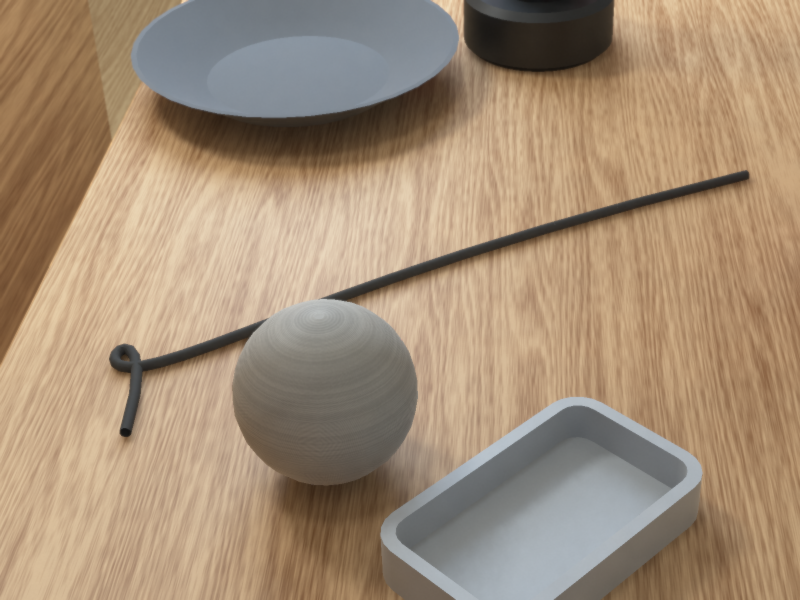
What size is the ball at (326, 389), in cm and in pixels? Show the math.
True size ≈ 6.5 cm
Opposite edges: (259, 457), (390, 326)
Size in pixels = √((390 − 259)² + (457 − 326)²) = 185 px
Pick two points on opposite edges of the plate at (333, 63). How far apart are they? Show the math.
True size ≈ 16.9 cm
Opposite edges: (132, 63), (447, 63)
Size in pixels = 447 − 132 = 315 px
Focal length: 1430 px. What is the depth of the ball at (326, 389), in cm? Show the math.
Distance from the camera = focal length × true size / size in pixels = 1430 × 6.5 / 185 = 50.2 cm
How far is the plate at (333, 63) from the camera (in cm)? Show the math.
Distance from the camera = focal length × true size / size in pixels = 1430 × 16.9 / 315 = 76.7 cm
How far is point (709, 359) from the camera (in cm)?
57.6
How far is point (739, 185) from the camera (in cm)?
68.6
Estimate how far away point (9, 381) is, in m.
0.580
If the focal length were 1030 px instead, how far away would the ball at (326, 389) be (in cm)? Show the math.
Distance from the camera = focal length × true size / size in pixels = 1030 × 6.5 / 185 = 36.2 cm
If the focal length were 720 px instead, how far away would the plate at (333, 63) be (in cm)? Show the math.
Distance from the camera = focal length × true size / size in pixels = 720 × 16.9 / 315 = 38.6 cm
